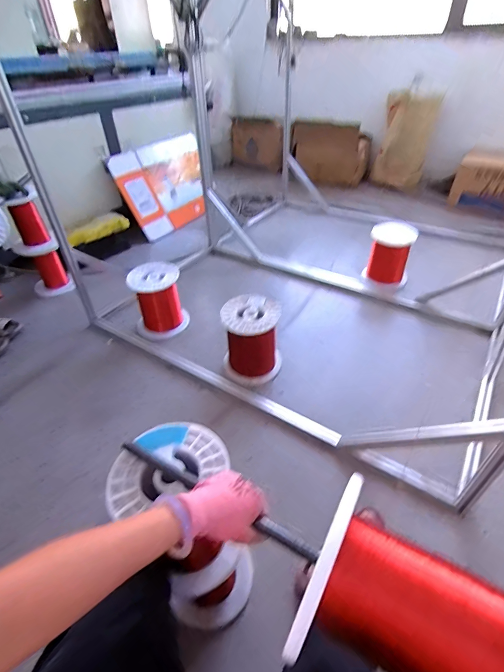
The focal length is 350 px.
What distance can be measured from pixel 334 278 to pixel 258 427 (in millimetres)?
861

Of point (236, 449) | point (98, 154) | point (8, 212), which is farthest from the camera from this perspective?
point (98, 154)

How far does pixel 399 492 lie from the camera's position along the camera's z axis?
92.8 centimetres

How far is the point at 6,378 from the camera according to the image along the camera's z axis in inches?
52.08

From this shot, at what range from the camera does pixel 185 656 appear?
2.203ft

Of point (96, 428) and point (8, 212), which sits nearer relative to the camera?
point (96, 428)

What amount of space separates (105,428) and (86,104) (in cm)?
208.0

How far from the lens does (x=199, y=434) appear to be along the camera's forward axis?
0.554 m

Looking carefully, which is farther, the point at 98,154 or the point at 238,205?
the point at 238,205

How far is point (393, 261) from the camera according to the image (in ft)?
5.245

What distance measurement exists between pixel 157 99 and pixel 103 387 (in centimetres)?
160.6

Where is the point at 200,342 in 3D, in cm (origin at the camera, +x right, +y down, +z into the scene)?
(-22.0, 2.7, 150.2)

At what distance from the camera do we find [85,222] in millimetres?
1852

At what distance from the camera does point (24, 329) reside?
1.440 m

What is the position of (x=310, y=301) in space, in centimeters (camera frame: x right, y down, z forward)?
(26.3, -15.7, 158.4)

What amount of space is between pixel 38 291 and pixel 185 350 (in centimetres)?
86.9

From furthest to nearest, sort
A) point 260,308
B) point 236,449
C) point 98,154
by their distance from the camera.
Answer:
point 98,154 > point 260,308 > point 236,449

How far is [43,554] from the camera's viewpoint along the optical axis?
30.3 centimetres

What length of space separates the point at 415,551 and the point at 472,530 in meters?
0.635

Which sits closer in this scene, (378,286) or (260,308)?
(260,308)

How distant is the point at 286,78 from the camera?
1.972m

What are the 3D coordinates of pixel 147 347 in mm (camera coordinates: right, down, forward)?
(-436, 47, 1466)

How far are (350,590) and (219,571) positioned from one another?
32.1cm
